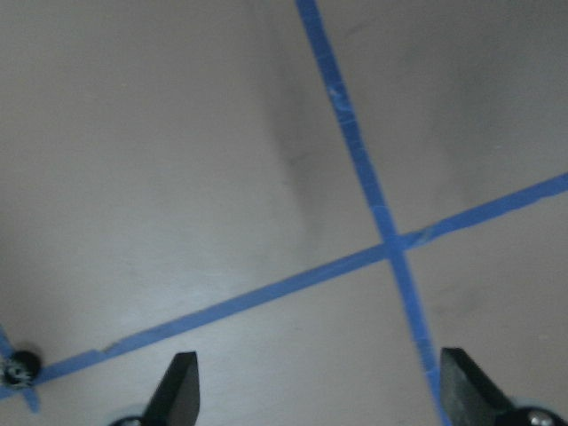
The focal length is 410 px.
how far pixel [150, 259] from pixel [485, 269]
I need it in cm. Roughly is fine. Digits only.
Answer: 20
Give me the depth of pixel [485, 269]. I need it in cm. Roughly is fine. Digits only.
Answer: 24
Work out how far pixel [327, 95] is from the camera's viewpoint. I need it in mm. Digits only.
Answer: 225
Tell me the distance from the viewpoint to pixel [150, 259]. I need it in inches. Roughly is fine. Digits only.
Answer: 10
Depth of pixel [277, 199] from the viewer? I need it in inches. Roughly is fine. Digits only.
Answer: 9
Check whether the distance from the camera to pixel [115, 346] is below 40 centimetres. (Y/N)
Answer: Y.
